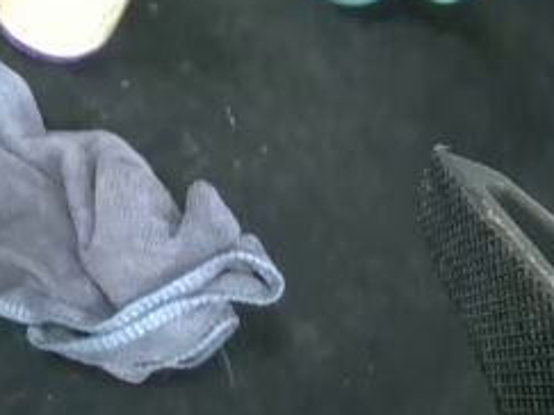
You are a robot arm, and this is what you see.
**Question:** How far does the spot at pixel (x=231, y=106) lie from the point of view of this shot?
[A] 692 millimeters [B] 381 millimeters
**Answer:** B

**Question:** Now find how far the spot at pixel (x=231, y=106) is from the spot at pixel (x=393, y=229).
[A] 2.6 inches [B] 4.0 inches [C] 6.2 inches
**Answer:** B

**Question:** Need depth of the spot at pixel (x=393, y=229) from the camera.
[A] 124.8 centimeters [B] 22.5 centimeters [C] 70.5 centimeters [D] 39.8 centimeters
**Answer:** D

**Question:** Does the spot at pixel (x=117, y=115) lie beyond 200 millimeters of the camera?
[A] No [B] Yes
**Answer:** B

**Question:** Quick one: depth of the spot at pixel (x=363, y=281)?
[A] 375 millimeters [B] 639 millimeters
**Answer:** A

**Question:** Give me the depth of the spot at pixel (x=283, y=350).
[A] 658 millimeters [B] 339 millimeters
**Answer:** B

